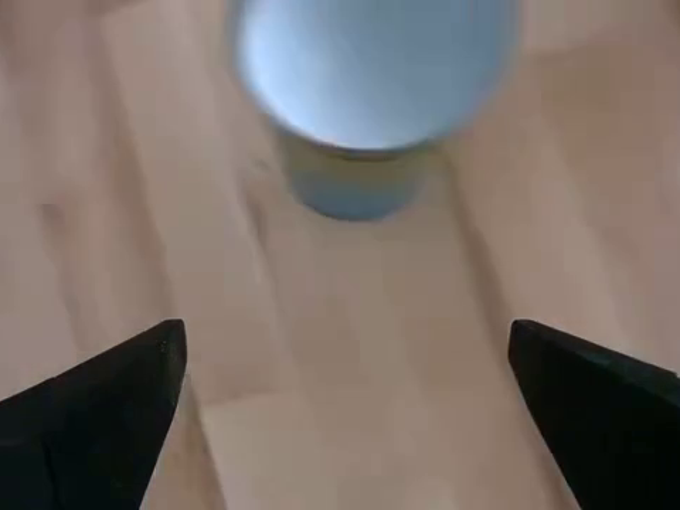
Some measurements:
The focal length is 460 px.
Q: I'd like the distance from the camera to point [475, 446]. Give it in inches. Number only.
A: 7.8
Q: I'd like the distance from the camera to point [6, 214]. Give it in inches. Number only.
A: 8.1
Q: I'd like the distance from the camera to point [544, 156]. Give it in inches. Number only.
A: 8.4
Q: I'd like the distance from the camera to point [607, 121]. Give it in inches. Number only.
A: 8.5
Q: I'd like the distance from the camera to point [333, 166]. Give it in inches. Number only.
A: 5.1
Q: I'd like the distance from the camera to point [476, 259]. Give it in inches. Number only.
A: 8.2
